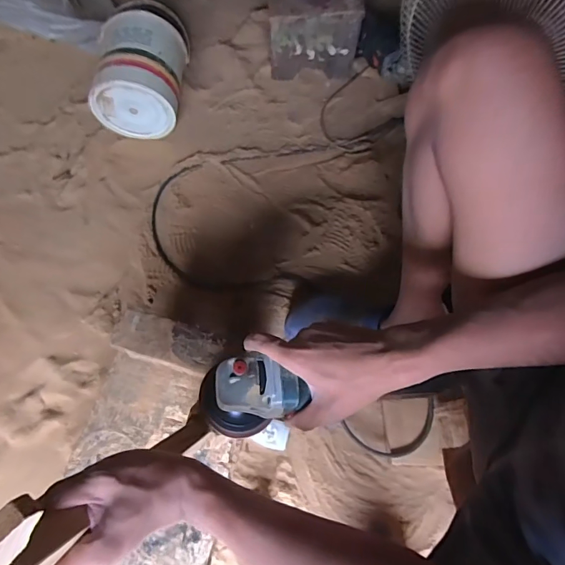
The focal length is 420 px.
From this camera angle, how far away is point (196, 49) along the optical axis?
1017mm

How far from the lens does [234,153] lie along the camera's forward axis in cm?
91.6

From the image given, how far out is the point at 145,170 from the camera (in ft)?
2.924

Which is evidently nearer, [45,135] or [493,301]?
[493,301]

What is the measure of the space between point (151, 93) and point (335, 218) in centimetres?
44.3

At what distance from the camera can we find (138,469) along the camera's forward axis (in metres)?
0.328

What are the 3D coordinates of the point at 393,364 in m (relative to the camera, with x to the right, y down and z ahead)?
(0.097, 0.074, 0.381)

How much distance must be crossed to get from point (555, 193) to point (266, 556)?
375mm

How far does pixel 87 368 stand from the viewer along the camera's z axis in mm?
732

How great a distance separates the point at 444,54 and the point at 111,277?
670 mm

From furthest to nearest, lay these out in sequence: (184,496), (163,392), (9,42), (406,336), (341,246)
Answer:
(9,42), (341,246), (163,392), (406,336), (184,496)

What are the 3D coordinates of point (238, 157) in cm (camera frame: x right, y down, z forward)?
(-10.1, -27.8, 91.5)

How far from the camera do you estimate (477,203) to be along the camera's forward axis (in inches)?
15.59

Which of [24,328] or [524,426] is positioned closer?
[524,426]

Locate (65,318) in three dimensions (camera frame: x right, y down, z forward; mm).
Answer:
(-409, 67, 753)

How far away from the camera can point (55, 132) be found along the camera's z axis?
0.917 meters

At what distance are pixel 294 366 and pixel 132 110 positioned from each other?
0.698 meters

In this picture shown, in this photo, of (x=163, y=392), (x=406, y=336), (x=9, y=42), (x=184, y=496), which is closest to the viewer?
(x=184, y=496)

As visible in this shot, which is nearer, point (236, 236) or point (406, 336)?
point (406, 336)

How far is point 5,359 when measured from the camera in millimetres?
719

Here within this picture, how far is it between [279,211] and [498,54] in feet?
1.826

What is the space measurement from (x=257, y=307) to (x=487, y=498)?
469mm

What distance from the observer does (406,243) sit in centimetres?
53.9
